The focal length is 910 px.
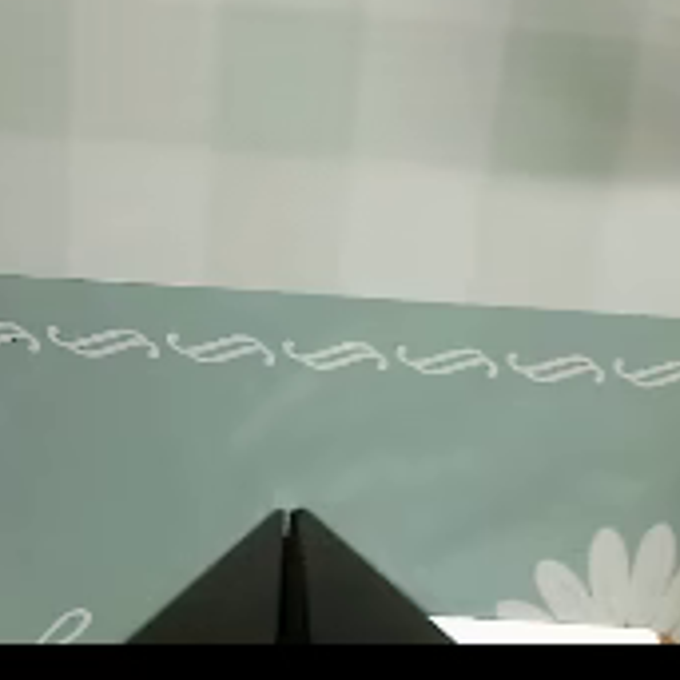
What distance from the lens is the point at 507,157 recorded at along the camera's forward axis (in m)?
0.285

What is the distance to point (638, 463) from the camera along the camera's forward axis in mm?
325

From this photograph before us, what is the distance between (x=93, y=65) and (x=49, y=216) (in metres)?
0.046

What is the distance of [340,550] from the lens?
16.8 cm

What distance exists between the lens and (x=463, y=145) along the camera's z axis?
28.2cm

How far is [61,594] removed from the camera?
0.308 meters

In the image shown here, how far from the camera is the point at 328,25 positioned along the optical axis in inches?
10.45

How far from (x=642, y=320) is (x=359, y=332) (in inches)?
3.72

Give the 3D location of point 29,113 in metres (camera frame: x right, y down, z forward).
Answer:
(-0.089, -0.066, 0.259)

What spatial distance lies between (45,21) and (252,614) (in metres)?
0.187

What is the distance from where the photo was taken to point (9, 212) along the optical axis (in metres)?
0.267

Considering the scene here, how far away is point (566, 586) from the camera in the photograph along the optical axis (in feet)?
1.101

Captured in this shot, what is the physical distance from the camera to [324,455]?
1.006 feet

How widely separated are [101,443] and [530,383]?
14.4cm

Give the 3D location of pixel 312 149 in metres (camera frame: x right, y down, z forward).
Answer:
(-0.008, -0.057, 0.275)

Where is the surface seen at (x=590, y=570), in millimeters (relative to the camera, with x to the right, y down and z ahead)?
(90, 84, 335)

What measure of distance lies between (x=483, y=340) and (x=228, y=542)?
11.1 cm

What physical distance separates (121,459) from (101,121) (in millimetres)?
108
